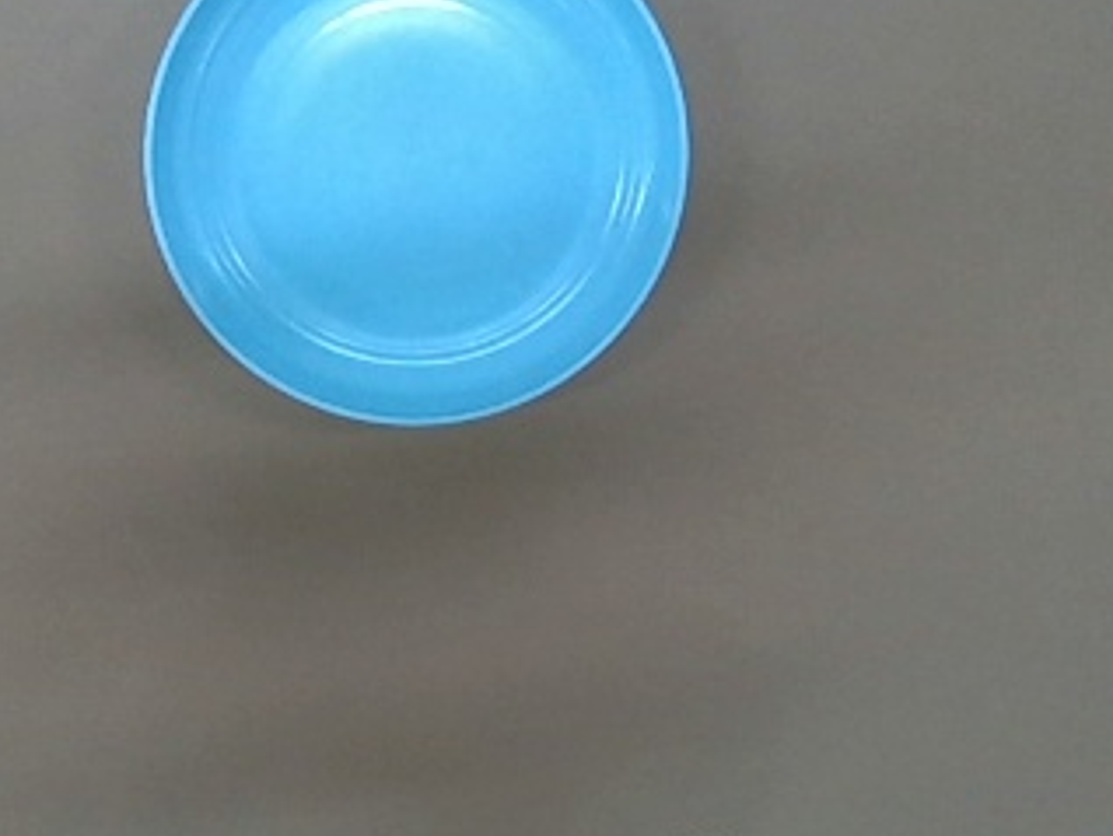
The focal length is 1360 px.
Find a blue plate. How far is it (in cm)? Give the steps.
Position in the image: (414, 117)
Endpoints: (148, 152), (687, 152)
Size in the image = 687 - 148 = 539 px
True size ≈ 19.6 cm
Distance = focal length × true size / size in the image = 1360 × 19.6 / 539 = 49.5 cm
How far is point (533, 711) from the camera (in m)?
0.578
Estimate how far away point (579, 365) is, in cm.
50.9
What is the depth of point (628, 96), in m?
0.496
